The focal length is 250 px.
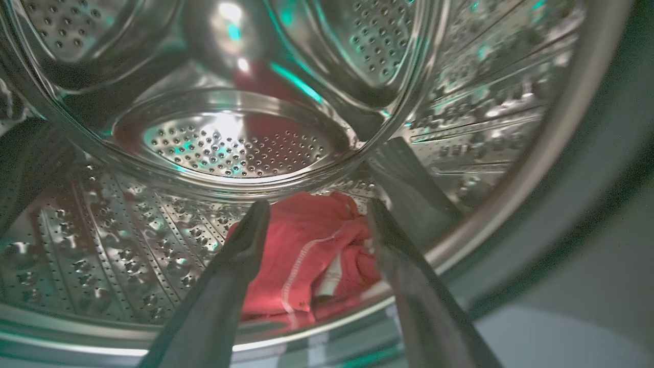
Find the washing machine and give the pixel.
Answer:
[102, 245]

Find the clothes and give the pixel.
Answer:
[306, 255]

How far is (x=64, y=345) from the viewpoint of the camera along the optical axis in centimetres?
14.8
